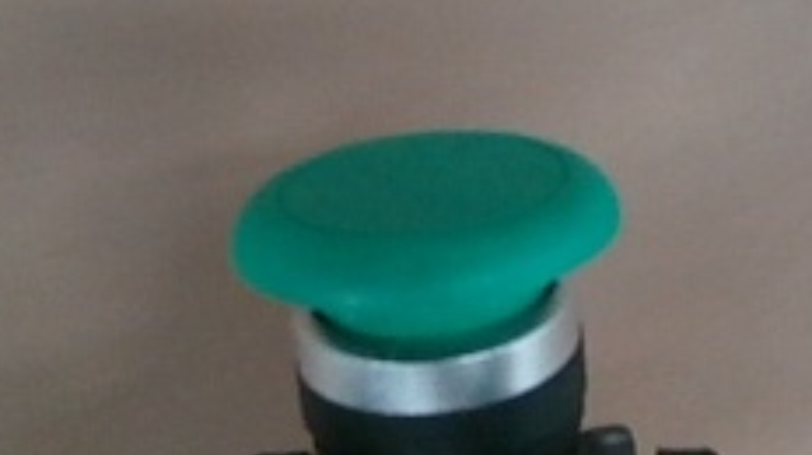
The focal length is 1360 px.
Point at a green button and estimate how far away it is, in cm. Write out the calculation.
Location: (418, 243)
Edges: (236, 245), (610, 245)
Size in the image = 610 - 236 = 374 px
Actual size: about 3.6 cm
Distance = focal length * actual size / size in the image = 1360 * 3.6 / 374 = 13.1 cm
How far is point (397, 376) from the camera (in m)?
0.123
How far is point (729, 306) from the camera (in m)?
0.219
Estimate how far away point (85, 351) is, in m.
0.212
